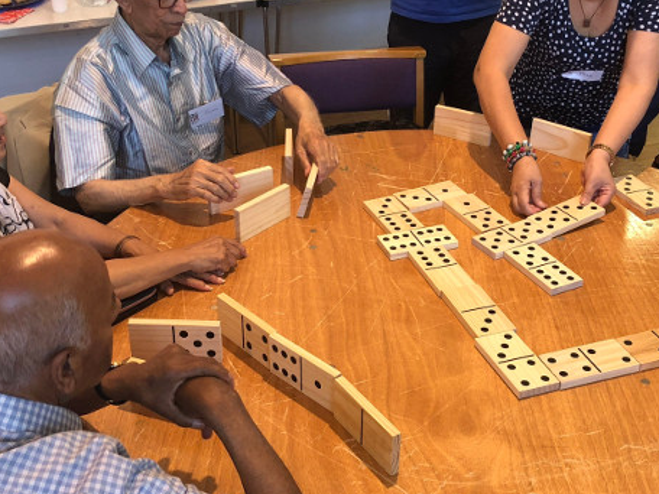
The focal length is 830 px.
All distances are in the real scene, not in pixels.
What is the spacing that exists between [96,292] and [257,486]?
390mm

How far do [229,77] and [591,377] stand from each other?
168 cm

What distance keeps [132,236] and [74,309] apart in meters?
0.90

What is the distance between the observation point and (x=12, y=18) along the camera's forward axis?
3.64 meters

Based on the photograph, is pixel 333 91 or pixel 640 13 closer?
pixel 640 13

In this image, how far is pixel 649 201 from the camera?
2.20m

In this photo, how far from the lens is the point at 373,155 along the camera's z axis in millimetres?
2521

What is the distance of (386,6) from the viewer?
5.25 meters

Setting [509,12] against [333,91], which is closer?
[509,12]

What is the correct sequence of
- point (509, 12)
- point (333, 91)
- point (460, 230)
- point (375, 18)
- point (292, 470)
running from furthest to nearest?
1. point (375, 18)
2. point (333, 91)
3. point (509, 12)
4. point (460, 230)
5. point (292, 470)

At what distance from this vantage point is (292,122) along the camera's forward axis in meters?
2.82

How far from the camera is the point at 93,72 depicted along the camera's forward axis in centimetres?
240

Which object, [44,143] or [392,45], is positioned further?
[392,45]

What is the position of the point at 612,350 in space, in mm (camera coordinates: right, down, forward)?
(572, 209, 1672)

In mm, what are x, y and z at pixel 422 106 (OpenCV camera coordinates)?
(361, -546, 3192)

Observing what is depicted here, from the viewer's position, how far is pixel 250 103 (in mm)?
2878

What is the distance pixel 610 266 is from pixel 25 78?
3.58 meters

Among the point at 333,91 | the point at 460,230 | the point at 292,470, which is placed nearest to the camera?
the point at 292,470

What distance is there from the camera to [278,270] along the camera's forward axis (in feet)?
6.44

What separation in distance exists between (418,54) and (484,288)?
1442 millimetres

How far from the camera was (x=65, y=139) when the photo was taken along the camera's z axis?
2339 millimetres

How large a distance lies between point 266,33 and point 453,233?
2536mm

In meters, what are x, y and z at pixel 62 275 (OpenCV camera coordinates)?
(-0.38, 0.04, 1.22)
